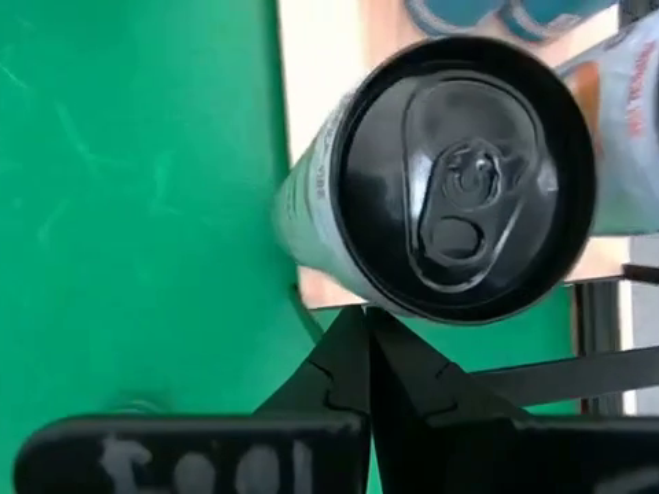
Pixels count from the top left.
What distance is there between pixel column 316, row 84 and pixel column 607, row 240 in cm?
20.1 cm
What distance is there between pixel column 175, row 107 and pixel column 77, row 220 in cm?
8.9 cm
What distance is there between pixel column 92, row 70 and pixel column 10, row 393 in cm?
19.5 cm
